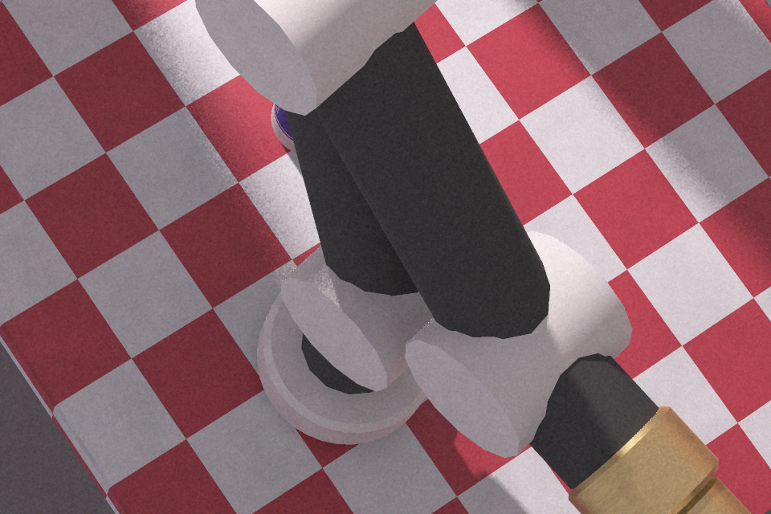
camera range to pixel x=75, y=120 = 146 cm
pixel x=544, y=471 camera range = 145 cm
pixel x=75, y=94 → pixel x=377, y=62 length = 39 cm
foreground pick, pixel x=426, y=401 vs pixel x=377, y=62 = pixel x=377, y=62
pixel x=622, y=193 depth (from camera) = 151 cm
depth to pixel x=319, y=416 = 140 cm
